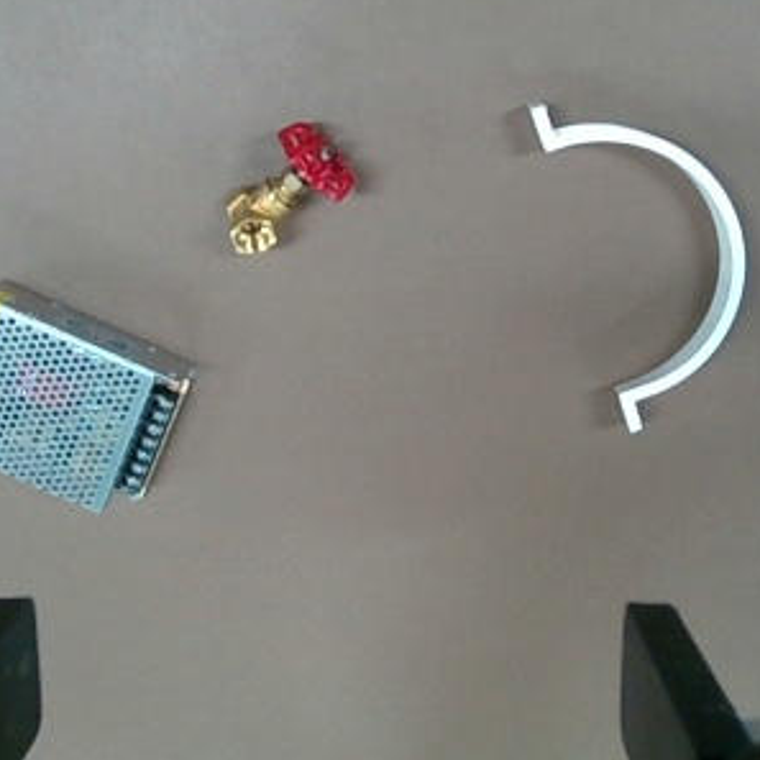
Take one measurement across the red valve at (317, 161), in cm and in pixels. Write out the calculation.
True span ≈ 4.8 cm
Edge pixels: (288, 127), (346, 195)
Span in the image = √((346 - 288)² + (195 - 127)²) = 89 px
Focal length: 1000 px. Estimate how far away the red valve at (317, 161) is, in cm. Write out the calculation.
Depth = focal length × true span / span in the image = 1000 × 4.8 / 89 = 53.9 cm
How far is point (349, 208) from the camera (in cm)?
58.3
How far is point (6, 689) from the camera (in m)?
0.139
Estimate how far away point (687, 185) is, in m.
0.571
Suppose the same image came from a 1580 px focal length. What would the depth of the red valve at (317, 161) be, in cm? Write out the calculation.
Depth = focal length × true span / span in the image = 1580 × 4.8 / 89 = 85.2 cm
